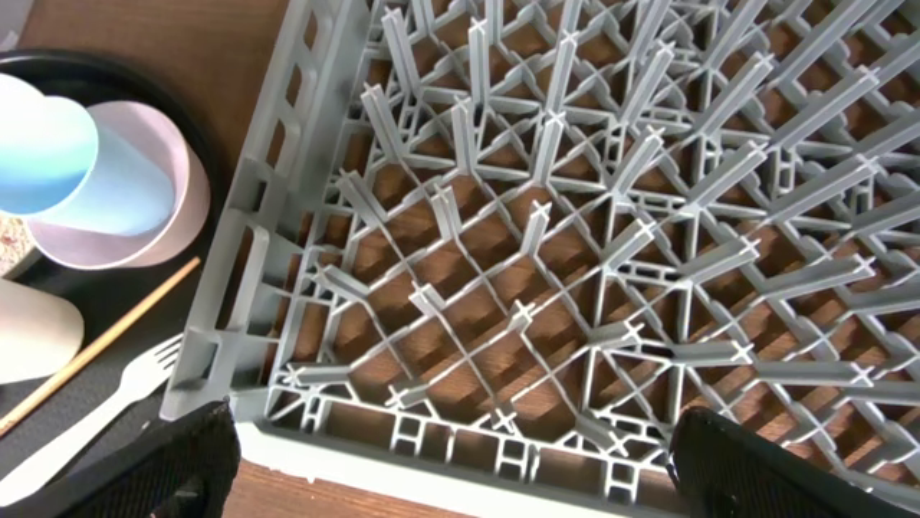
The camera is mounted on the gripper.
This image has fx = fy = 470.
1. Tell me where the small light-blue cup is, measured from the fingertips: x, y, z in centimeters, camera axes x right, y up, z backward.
(-27.7, 9.7, -23.3)
